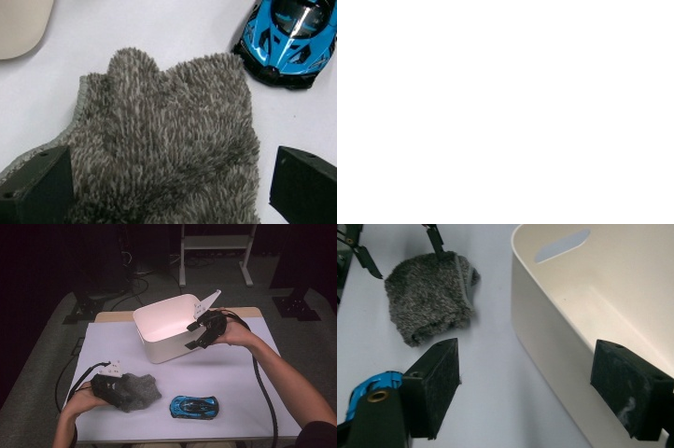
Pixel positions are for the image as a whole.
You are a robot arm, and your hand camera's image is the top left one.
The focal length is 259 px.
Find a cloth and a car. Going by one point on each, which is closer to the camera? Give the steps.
Cloth: pixel (165, 172), depth: about 11.3 cm
Car: pixel (292, 38), depth: about 19.2 cm
Compare the depths: 11.3 < 19.2
Closer: cloth
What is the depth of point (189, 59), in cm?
20.6
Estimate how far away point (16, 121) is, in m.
0.175
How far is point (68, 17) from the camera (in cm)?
21.7
